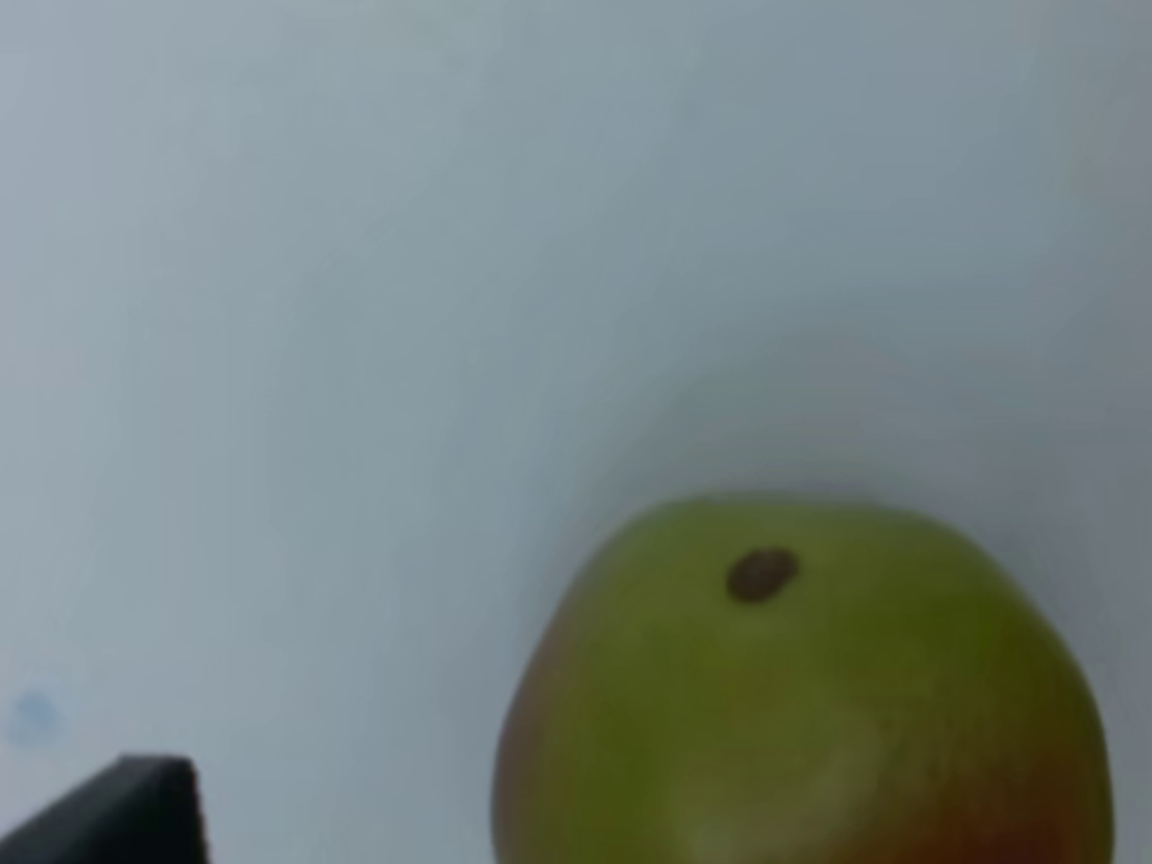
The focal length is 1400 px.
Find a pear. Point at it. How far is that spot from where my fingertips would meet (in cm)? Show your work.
Where the fingertips would meet: pixel (763, 829), depth ≈ 12.0 cm
Pear: pixel (804, 760), depth ≈ 14.0 cm
Forward = object depth − fingertip depth = 14.0 − 12.0 = 2.0 cm
Right of the fingertips ≈ 0.5 cm
Down from the fingertips ≈ -0.2 cm
Distance = √(forward² + right² + down²) = √(2.0² + 0.5² + (-0.2)²) = 2.1 cm
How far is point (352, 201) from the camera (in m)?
0.174
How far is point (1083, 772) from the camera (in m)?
0.154
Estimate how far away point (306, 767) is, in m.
0.197
